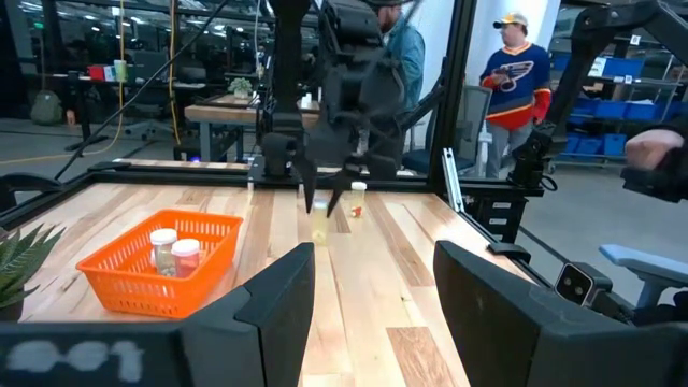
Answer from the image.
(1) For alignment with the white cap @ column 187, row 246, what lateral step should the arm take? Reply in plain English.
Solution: The left/right displacement of the white cap @ column 187, row 246 relative to the tool tip is 17.2cm to the left.
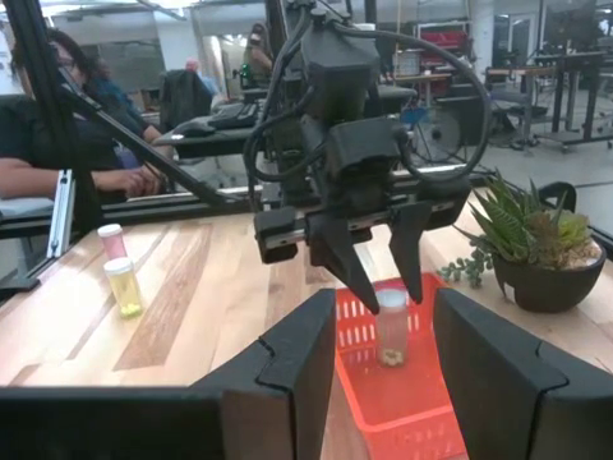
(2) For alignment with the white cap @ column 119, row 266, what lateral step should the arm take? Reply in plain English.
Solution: The left/right displacement of the white cap @ column 119, row 266 relative to the tool tip is 25.2cm to the left.
